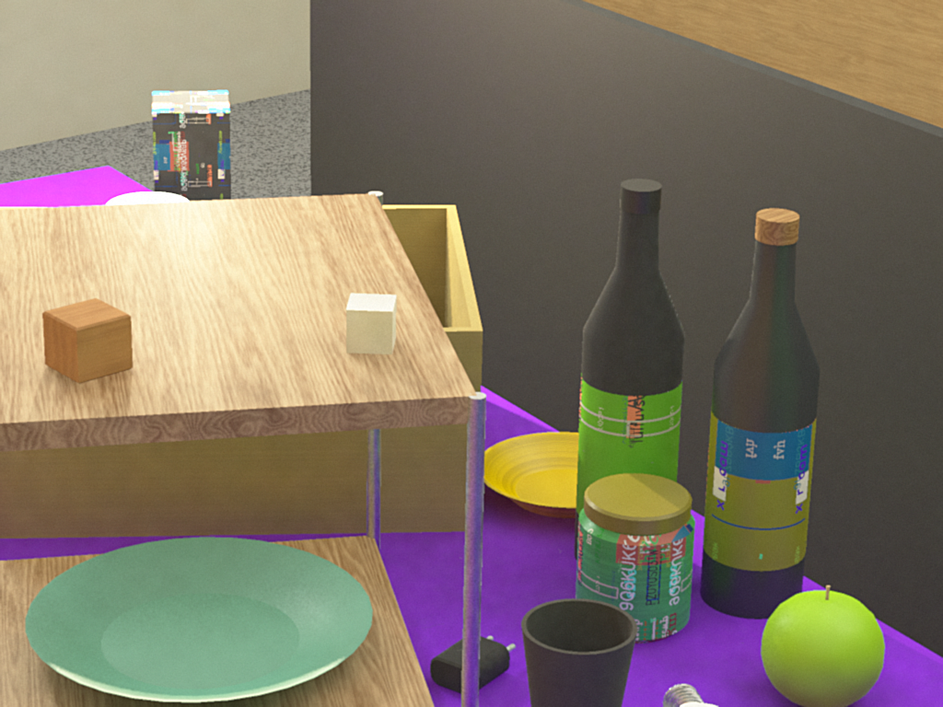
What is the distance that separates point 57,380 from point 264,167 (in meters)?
3.862

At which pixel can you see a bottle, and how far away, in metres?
(762,439), 1.727 metres

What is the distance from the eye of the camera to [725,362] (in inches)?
68.16

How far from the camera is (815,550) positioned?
7.433 feet

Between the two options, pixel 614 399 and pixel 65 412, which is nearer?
pixel 65 412

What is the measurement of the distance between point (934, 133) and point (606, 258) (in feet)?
1.645

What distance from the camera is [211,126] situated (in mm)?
2280

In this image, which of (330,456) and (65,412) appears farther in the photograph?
(330,456)

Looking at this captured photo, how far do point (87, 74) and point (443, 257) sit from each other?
3.425 metres

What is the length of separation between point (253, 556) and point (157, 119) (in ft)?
2.063

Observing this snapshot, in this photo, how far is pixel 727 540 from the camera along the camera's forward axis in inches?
69.53

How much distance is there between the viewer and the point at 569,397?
2.558 m

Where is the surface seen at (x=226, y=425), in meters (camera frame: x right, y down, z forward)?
(-0.141, 0.041, 1.388)

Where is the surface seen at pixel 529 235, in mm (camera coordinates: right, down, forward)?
(62, -125, 2561)

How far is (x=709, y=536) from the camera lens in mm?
1782

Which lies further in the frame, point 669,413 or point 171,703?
point 669,413

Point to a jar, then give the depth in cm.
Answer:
(638, 550), 170.9 cm

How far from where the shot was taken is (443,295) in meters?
2.143

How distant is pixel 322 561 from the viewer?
1763 mm
